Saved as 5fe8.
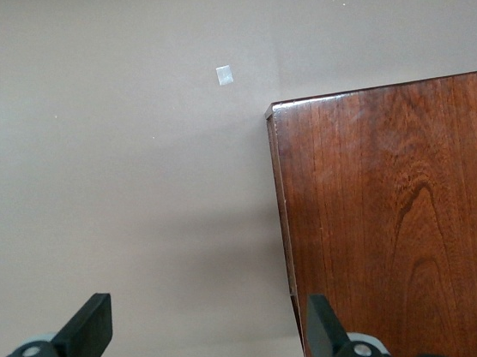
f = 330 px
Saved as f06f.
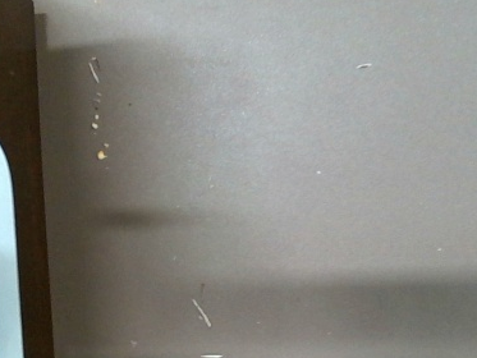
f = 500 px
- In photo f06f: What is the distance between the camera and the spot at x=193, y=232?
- 259 mm
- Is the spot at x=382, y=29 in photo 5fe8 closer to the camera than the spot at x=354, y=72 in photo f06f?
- No
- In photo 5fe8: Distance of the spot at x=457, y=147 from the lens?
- 370 mm
